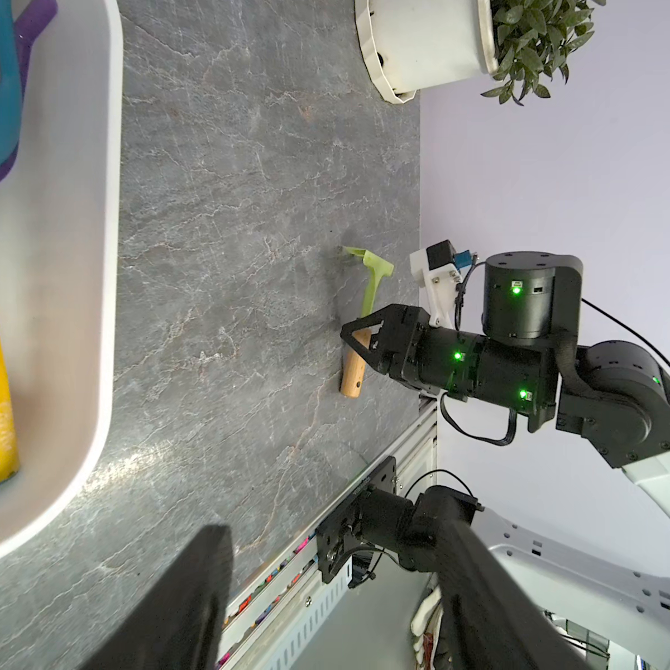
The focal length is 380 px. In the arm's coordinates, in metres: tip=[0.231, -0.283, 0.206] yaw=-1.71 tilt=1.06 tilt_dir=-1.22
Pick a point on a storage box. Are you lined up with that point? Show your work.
Storage box: pixel (110, 231)
Going straight down, the gripper lands at: (76, 443)
Gap right in the picture ≈ 0.011 m
Gap up in the picture ≈ 0.087 m
Picture right, in the arm's axes = (cos(yaw), sin(yaw)) = (cos(-1.71), sin(-1.71)) = (-0.139, -0.990)
Picture up, in the arm's axes = (-sin(yaw), cos(yaw)) = (0.990, -0.139)
Move = gap right * picture right + gap up * picture up = 0.011 * (-0.139, -0.990) + 0.087 * (0.990, -0.139) = (0.085, -0.023) m
New position = tip + move = (0.231, -0.283) + (0.085, -0.023) = (0.316, -0.306) m
Distance to move = sqrt(0.085^2 + (-0.023)^2) = 0.088 m
Lined up (within 0.02 m)? 0.088 >= 0.02, so no
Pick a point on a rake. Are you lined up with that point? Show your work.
Rake: pixel (372, 290)
Going straight down, the gripper lands at: (76, 443)
Gap right in the picture ≈ 0.318 m
Gap up in the picture ≈ 0.076 m
Picture right, in the arm's axes = (cos(yaw), sin(yaw)) = (cos(-1.71), sin(-1.71)) = (-0.139, -0.990)
Picture up, in the arm's axes = (-sin(yaw), cos(yaw)) = (0.990, -0.139)
Move = gap right * picture right + gap up * picture up = 0.318 * (-0.139, -0.990) + 0.076 * (0.990, -0.139) = (0.031, -0.325) m
New position = tip + move = (0.231, -0.283) + (0.031, -0.325) = (0.262, -0.608) m
Distance to move = sqrt(0.031^2 + (-0.325)^2) = 0.326 m
Lined up (within 0.02 m)? 0.326 >= 0.02, so no
